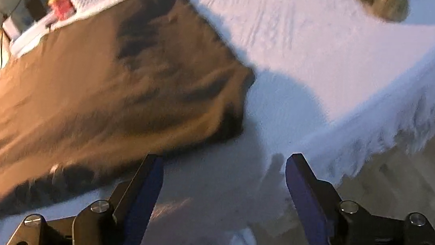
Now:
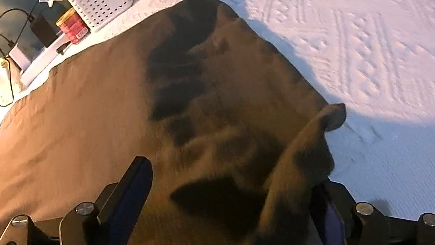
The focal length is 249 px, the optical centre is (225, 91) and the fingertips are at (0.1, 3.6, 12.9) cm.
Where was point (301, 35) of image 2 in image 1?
[230, 14]
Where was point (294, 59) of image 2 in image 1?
[219, 29]
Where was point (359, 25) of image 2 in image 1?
[275, 8]
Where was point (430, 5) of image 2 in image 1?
out of view
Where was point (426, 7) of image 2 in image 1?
out of view
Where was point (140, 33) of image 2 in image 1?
[116, 13]
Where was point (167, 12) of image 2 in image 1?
out of view
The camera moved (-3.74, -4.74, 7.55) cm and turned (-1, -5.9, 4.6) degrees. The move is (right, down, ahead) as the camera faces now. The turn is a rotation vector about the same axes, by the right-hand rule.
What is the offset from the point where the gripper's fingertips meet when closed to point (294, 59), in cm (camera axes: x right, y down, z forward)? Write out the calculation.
In image 1: (219, 29)
Lens distortion: small
With the camera's turn undone = (219, 29) rotated by (1, 5.9, -4.6) degrees = (240, 24)
Disparity in x = 240 - 294 = -54 px
Pixels from centre = 240 - 225 = 15 px
Depth = (focal length * move right - pixels from centre * move ahead) / disparity = (249 * (-3.74) - 15 * 7.55) / (-54) = (-931.26 - 113.25) / (-54) = -1044.51 / (-54) = 19.3 cm
Right of the camera: about 5.5 cm
Down from the camera: about -2.6 cm
From the fingertips = (right, down, depth) - fingertips = (5.5, -2.6, 19.3) - (0.1, 3.6, 12.9) = (5.4, -6.2, 6.4) cm
Is that point where the fingertips would close? no
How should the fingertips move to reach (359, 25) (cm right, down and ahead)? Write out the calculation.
In image 1: (275, 8)
Lens distortion: too large to triangulate
Estimated depth: about 18.2 cm
Right of the camera: about 11.3 cm
Down from the camera: about -5.6 cm
From the fingertips = (right, down, depth) - fingertips = (11.3, -5.6, 18.2) - (0.1, 3.6, 12.9) = (11.2, -9.2, 5.3) cm
Is that point where the fingertips would close? no
